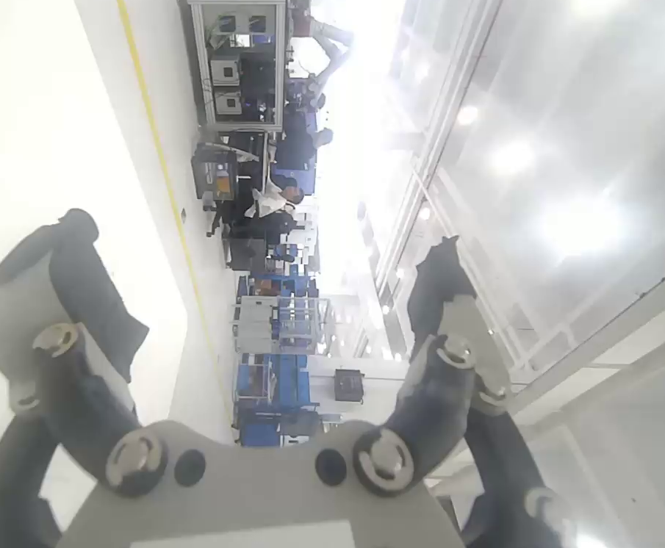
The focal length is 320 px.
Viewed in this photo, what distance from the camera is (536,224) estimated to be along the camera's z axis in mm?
4316

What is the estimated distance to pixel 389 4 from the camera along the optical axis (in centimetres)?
583.9

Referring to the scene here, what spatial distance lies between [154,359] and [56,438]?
0.66 meters

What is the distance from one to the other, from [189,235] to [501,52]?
4.71m

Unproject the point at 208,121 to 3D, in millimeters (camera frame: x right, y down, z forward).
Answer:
(-1271, -1555, 2972)

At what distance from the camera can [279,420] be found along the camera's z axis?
5.54m

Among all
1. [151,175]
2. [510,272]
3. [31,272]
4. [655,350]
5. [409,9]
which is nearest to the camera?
[31,272]

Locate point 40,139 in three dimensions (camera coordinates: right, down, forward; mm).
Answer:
(-319, -145, 287)

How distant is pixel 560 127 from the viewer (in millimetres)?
3951

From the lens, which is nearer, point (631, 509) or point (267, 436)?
point (631, 509)

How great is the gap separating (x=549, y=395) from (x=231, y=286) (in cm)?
418.1

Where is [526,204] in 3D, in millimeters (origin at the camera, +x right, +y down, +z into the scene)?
(2239, -895, 4418)

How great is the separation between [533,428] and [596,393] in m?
1.14

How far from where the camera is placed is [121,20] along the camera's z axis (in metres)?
1.41

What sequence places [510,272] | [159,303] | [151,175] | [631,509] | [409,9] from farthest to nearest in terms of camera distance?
1. [409,9]
2. [510,272]
3. [631,509]
4. [151,175]
5. [159,303]

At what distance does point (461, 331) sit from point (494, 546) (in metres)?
0.05

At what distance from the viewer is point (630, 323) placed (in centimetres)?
285.2

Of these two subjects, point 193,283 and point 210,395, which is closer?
point 193,283

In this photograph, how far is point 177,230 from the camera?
261.8cm

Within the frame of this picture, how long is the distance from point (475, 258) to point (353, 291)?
2.67m

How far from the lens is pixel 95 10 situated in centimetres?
119.8

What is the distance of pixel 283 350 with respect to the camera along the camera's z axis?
566.3 cm

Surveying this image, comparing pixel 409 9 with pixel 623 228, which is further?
pixel 409 9
